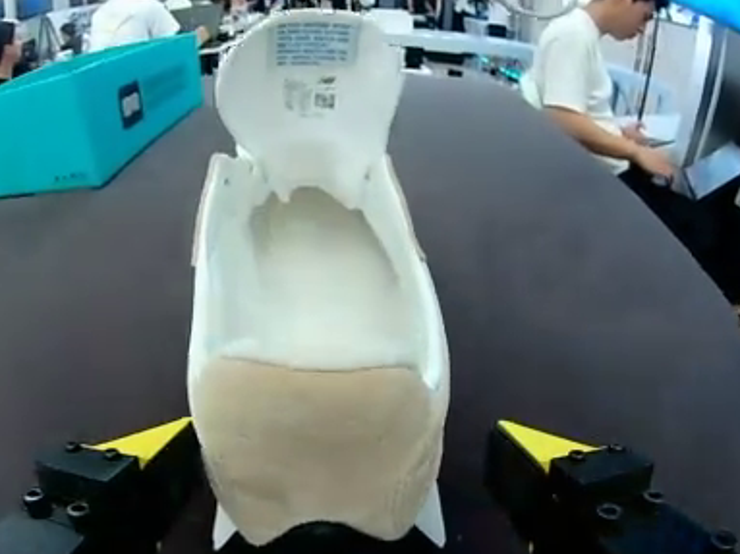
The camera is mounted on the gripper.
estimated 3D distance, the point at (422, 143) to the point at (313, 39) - 0.378 m.
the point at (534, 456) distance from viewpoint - 0.079 m.
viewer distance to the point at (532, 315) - 0.259 m.
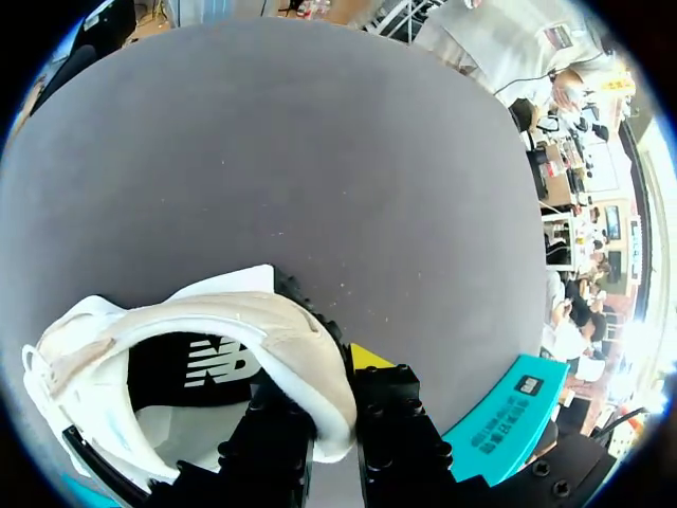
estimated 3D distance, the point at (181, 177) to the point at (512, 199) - 0.506 m.
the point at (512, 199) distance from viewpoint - 0.328 m.
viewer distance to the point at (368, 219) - 0.192 m.
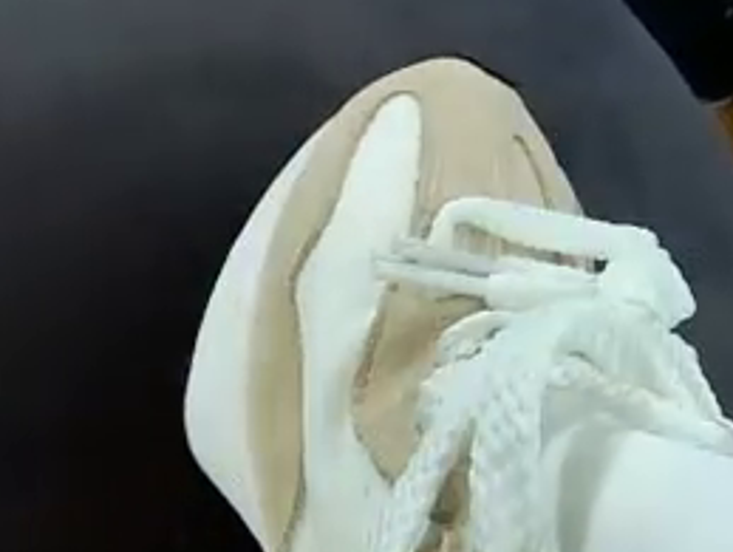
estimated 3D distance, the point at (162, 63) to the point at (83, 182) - 0.076 m.
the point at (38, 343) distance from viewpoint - 0.185 m.
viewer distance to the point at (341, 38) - 0.301 m.
